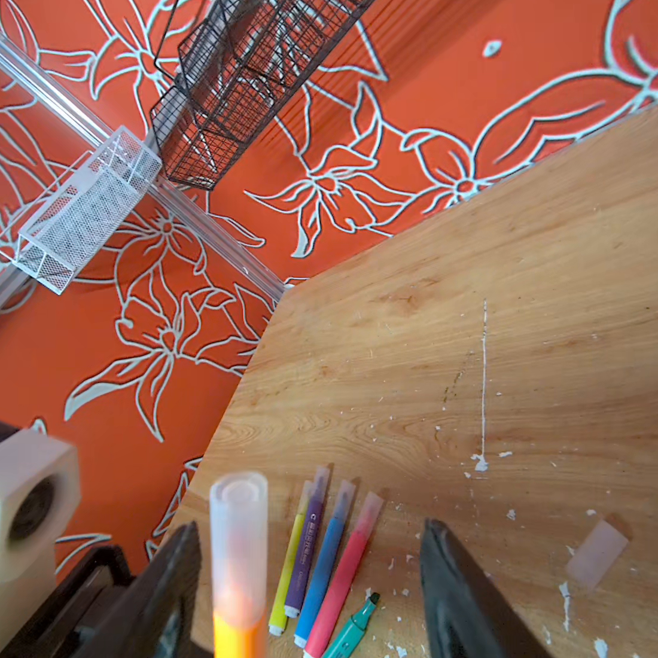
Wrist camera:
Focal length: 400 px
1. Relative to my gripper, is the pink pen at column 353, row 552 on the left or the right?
right
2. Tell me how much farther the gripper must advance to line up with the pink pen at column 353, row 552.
16.6cm
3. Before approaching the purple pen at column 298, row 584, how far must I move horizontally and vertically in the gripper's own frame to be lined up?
left by 0.9cm; down by 29.9cm
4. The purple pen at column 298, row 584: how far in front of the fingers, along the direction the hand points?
17.0cm
